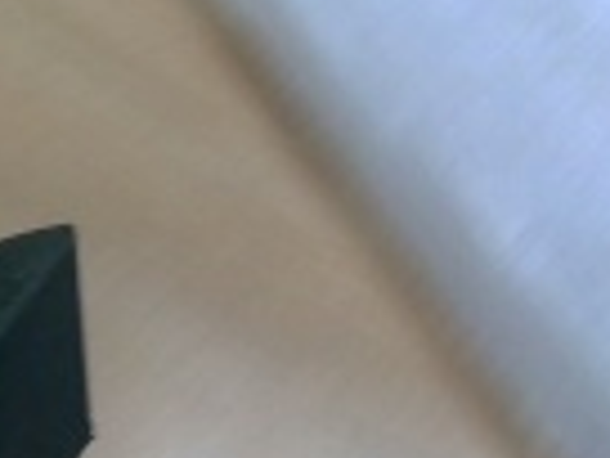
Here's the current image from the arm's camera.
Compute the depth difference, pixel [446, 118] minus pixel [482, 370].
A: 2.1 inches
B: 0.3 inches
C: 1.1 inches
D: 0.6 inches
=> C
